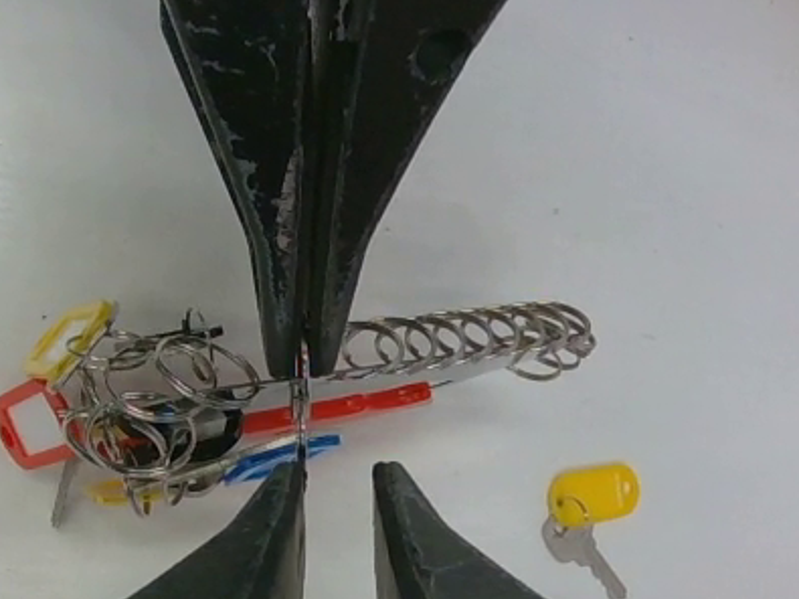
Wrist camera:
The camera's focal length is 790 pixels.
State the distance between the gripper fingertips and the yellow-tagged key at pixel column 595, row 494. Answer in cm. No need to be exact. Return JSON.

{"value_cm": 20}

